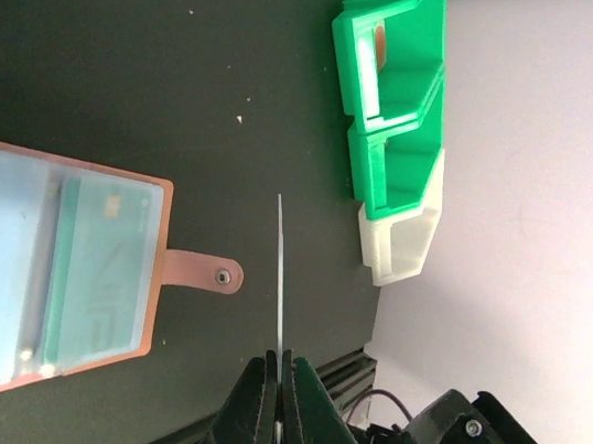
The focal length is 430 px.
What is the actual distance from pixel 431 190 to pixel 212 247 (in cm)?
45.4

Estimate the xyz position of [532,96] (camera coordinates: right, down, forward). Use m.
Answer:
(0.401, -0.213, 0.751)

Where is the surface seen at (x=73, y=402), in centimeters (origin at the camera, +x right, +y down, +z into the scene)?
(-11.4, 9.2, 21.3)

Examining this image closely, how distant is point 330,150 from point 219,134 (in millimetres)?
193

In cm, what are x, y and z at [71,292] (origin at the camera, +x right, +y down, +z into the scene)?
(-10.4, 3.2, 19.3)

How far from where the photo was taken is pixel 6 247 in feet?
0.543

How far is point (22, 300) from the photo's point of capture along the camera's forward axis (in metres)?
0.175

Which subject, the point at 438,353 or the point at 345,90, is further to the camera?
the point at 438,353

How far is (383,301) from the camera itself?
0.807 metres

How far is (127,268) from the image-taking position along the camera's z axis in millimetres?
222

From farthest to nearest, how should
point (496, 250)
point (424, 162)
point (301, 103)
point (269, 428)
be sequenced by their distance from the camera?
point (496, 250)
point (424, 162)
point (301, 103)
point (269, 428)

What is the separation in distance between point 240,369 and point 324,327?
7.35 inches

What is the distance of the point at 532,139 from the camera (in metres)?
0.742

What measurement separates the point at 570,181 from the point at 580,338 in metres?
0.248

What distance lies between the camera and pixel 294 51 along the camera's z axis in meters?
0.364

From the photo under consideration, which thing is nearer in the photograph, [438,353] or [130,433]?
[130,433]

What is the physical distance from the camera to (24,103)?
6.76 inches

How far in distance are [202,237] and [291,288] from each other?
0.160 metres

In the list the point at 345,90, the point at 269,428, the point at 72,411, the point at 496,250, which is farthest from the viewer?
the point at 496,250

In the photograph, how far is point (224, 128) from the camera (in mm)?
293

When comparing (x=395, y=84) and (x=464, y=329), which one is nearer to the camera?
(x=395, y=84)

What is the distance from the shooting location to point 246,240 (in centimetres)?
34.0
